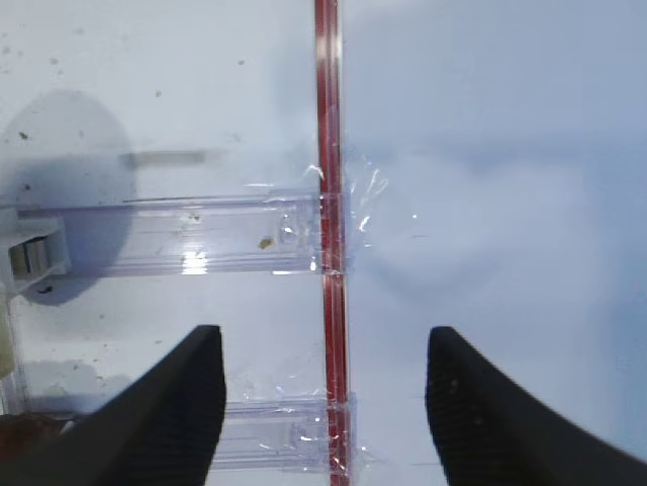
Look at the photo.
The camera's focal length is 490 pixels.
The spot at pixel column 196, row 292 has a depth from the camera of 9.6 in.
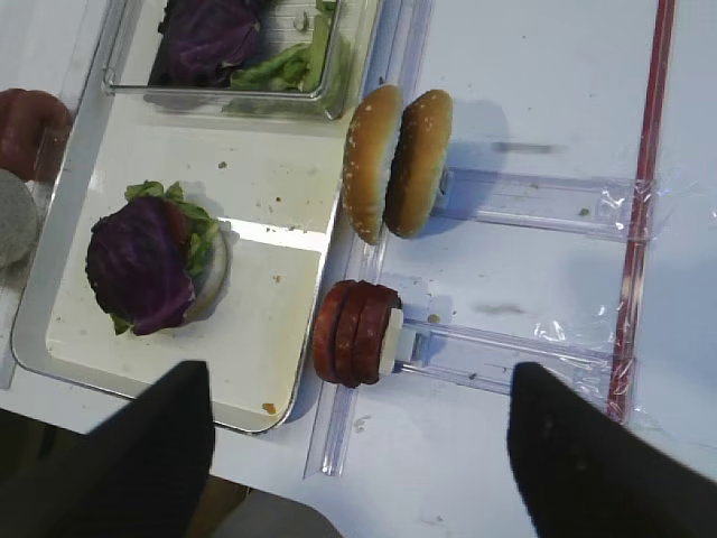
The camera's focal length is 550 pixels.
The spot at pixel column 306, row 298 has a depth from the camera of 15.6 in.
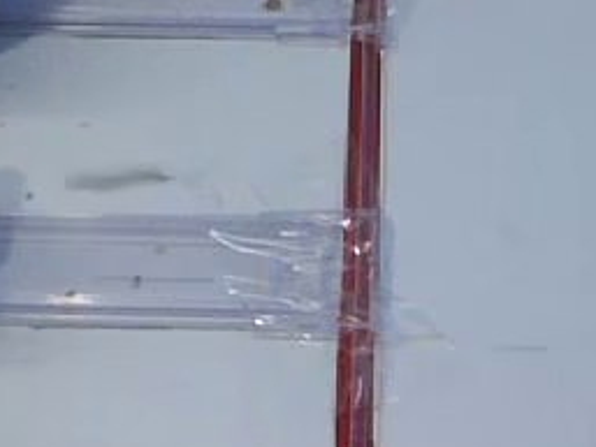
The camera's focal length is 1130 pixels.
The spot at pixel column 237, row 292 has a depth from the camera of 13.1 in.
